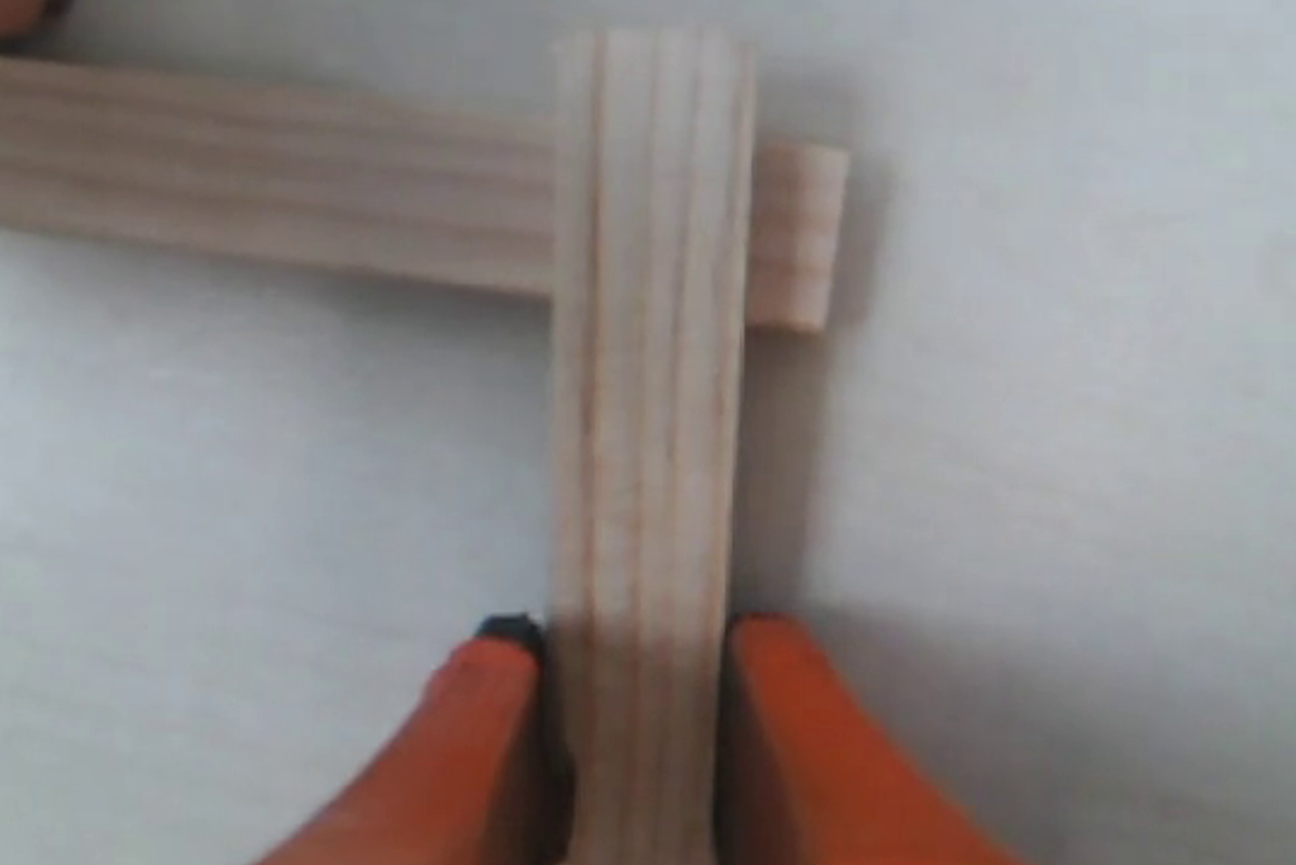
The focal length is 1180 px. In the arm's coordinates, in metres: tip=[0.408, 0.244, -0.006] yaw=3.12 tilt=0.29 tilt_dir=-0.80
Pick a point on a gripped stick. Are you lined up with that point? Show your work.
Gripped stick: at (649, 340)
Going straight down, the gripper lands at: (639, 702)
Gap right in the image ≈ 0.003 m
Gap up in the image ≈ 0.038 m
Image right, in the arm's axes = (cos(yaw), sin(yaw)) = (cos(3.12), sin(3.12)) = (-1.000, 0.022)
Image up, in the arm's axes = (-sin(yaw), cos(yaw)) = (-0.022, -1.000)
Move = gap right × image right + gap up × image up = 0.003 × (-1.000, 0.022) + 0.038 × (-0.022, -1.000) = (-0.004, -0.038) m
New position = tip + move = (0.408, 0.244) + (-0.004, -0.038) = (0.404, 0.206) m
Length of the move = √((-0.004)² + (-0.038)²) = 0.038 m
Lined up (within 0.02 m)? 0.038 ≥ 0.02, so no
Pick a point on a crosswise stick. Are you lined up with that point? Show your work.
Crosswise stick: at (242, 162)
Going straight down, the gripper lands at: (639, 702)
Gap right in the image ≈ -0.035 m
Gap up in the image ≈ 0.052 m
Image right, in the arm's axes = (cos(yaw), sin(yaw)) = (cos(3.12), sin(3.12)) = (-1.000, 0.022)
Image up, in the arm's axes = (-sin(yaw), cos(yaw)) = (-0.022, -1.000)
Move = gap right × image right + gap up × image up = -0.035 × (-1.000, 0.022) + 0.052 × (-0.022, -1.000) = (0.034, -0.053) m
New position = tip + move = (0.408, 0.244) + (0.034, -0.053) = (0.442, 0.191) m
Length of the move = √(0.034² + (-0.053)²) = 0.063 m
Lined up (within 0.02 m)? 0.063 ≥ 0.02, so no
